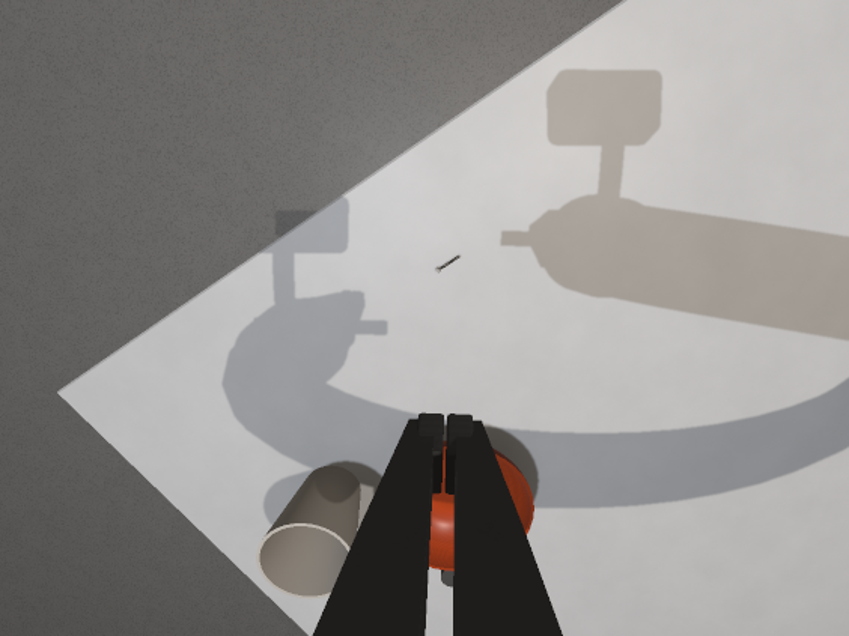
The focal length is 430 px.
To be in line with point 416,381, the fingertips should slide 0.034 meters to the left.
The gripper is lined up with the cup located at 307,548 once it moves 0.140 meters to the left and 0.309 meters down.
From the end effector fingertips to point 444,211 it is 0.271 meters.
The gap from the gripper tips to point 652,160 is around 0.325 meters.
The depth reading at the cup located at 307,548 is 0.412 meters.
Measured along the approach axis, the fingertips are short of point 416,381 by 0.253 meters.
